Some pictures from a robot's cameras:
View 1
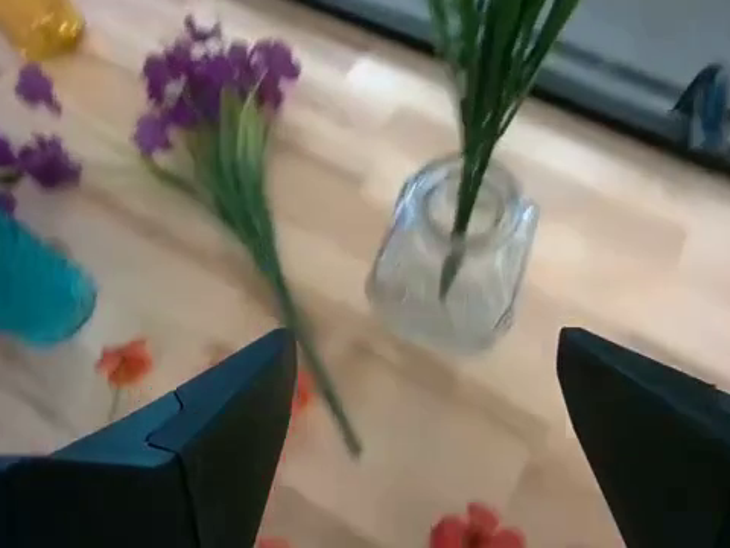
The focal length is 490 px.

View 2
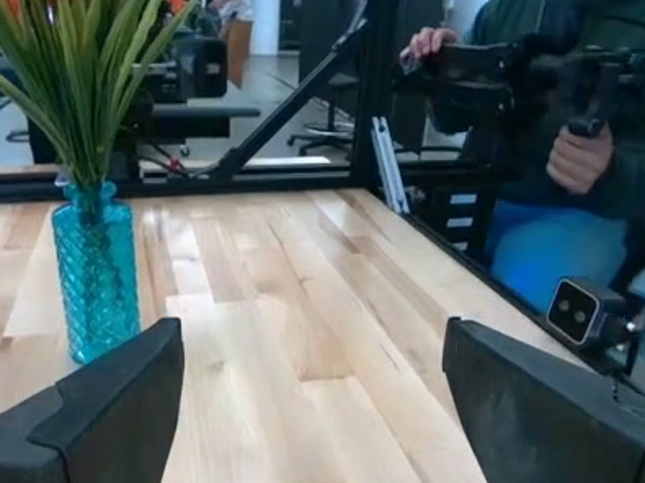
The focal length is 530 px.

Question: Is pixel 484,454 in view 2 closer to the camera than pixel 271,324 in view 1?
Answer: yes

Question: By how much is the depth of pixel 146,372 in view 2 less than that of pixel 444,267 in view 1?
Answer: 5.0 inches

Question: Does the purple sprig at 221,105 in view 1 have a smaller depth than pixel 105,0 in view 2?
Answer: no

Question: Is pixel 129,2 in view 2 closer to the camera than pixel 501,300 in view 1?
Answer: no

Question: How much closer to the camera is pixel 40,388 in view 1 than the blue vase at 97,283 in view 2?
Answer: 2.1 inches

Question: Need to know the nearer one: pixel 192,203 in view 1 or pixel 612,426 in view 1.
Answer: pixel 612,426 in view 1

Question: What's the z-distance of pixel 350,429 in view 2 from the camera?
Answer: about 13.7 inches

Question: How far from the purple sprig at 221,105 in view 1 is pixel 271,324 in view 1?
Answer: about 6.2 inches

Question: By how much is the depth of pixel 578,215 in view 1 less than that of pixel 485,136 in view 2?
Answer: 22.8 inches

